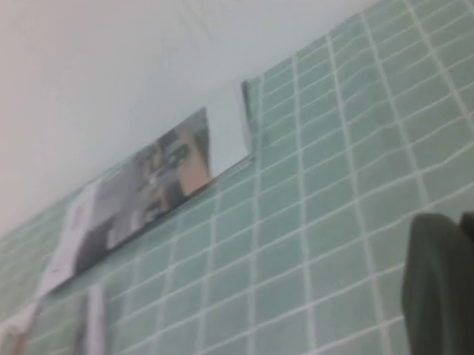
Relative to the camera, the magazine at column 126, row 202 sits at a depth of 29.3 in.
